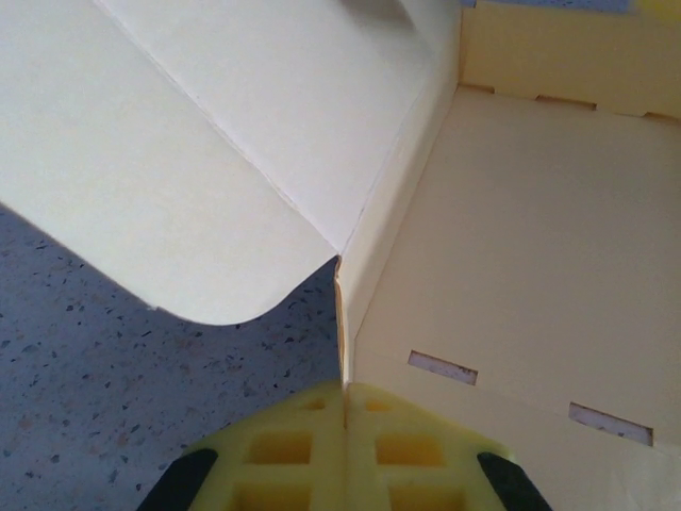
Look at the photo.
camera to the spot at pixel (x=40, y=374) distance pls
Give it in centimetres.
13.1
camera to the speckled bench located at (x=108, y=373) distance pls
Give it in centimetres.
12.9
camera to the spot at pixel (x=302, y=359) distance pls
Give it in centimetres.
12.8
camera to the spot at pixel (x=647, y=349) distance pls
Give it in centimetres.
11.6
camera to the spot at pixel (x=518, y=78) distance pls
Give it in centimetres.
18.4
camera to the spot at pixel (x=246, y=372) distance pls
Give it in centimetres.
12.6
